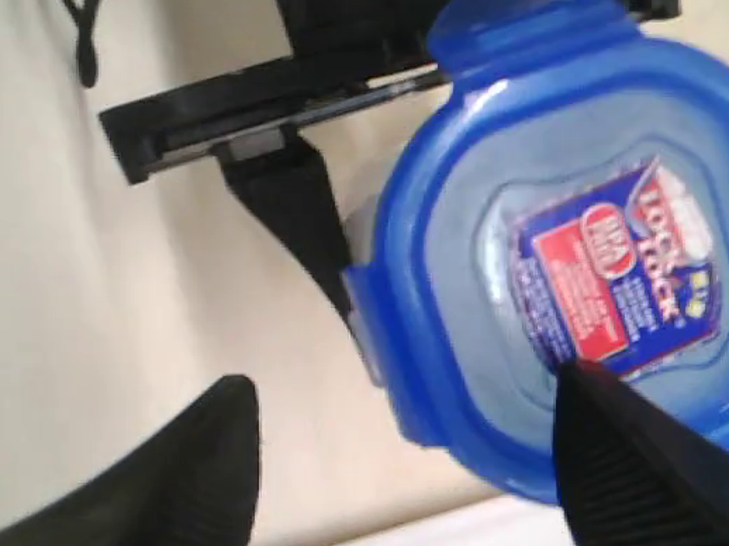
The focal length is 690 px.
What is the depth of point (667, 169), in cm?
13.2
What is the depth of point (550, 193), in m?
0.13
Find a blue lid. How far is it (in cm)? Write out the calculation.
Position in the image: (608, 203)
Opposite edges: (516, 491), (674, 43)
Size in the image = √((674 - 516)² + (491 - 43)²) = 475 px
Actual size ≈ 8.6 cm
Depth = focal length · actual size / size in the image = 690 · 8.6 / 475 = 12.5 cm
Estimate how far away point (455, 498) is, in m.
0.32
